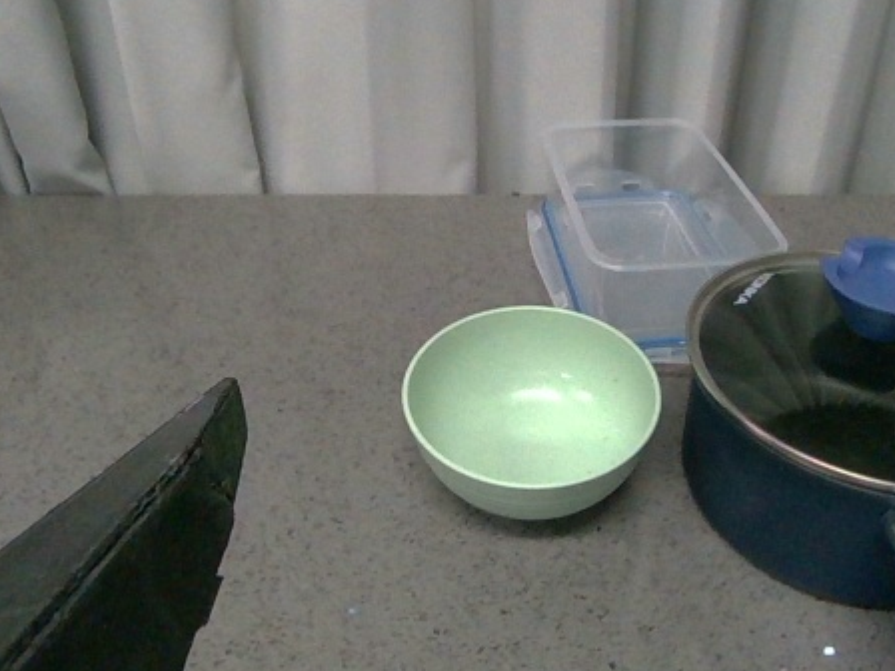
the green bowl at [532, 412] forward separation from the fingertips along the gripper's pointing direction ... 27.0 cm
